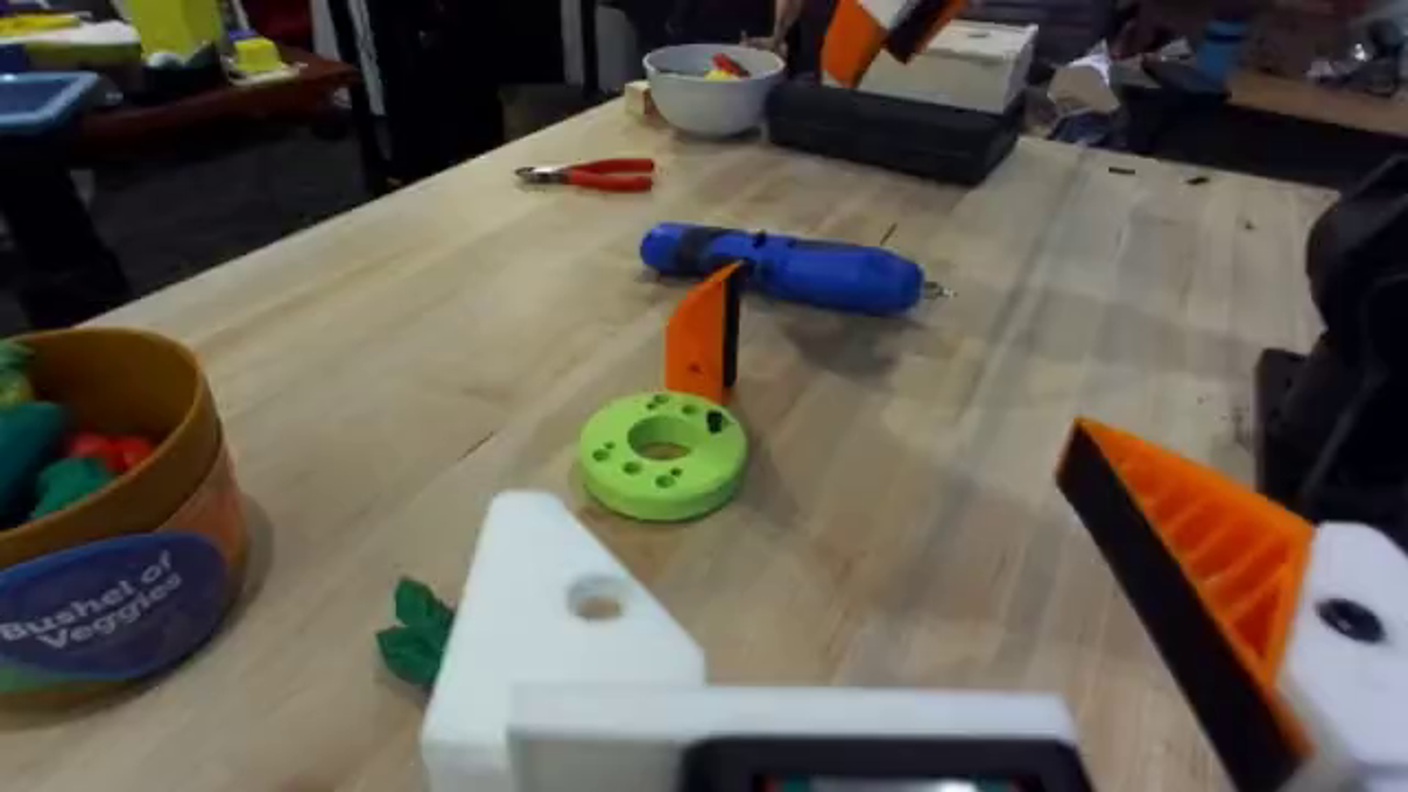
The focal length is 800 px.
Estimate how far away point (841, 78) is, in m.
0.40
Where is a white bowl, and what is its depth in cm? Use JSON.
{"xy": [711, 108], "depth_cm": 83.1}
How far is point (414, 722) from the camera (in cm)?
31.2
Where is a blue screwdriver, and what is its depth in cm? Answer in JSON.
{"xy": [859, 278], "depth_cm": 54.7}
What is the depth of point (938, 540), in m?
0.40
